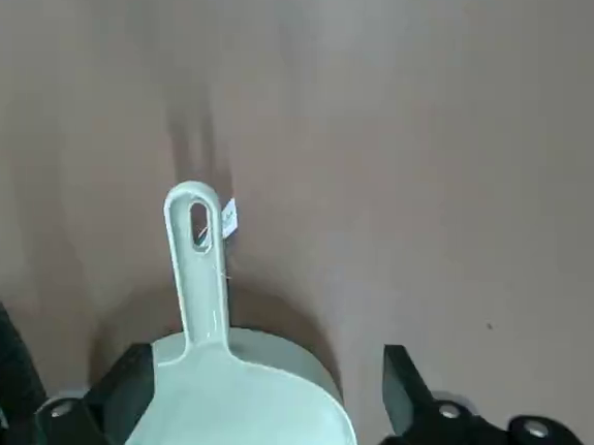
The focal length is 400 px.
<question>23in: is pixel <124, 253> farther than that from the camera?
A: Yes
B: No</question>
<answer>B</answer>
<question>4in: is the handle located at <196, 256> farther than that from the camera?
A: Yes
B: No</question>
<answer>A</answer>
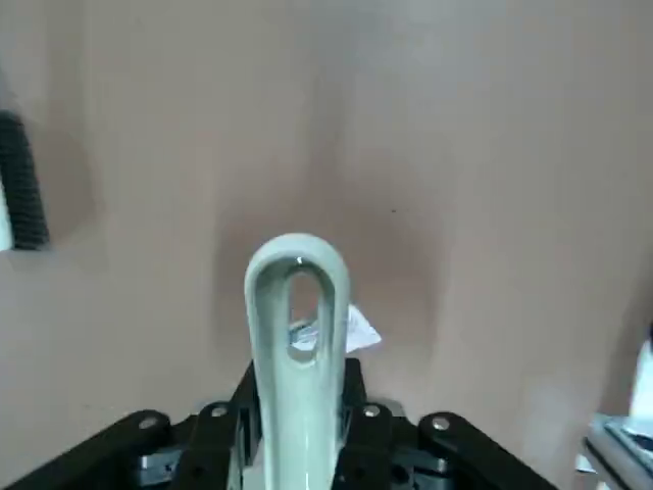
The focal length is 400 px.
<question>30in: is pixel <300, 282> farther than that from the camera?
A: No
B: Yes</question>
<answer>A</answer>
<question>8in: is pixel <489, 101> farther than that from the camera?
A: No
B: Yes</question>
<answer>B</answer>
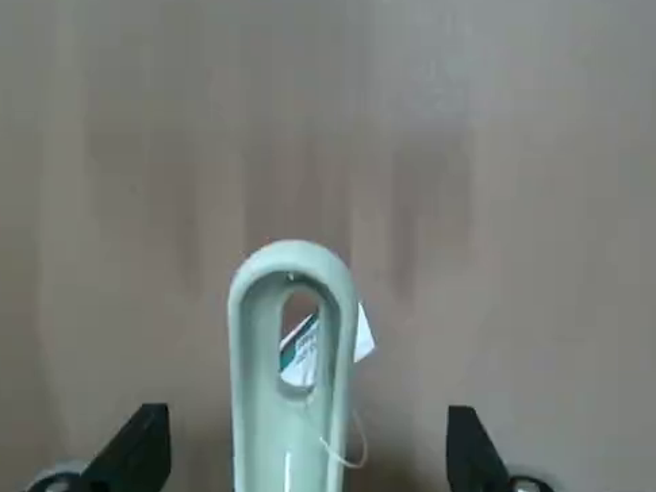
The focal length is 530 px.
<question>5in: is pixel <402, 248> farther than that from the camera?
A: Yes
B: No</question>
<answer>A</answer>
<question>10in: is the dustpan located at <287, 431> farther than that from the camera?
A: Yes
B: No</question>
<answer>B</answer>
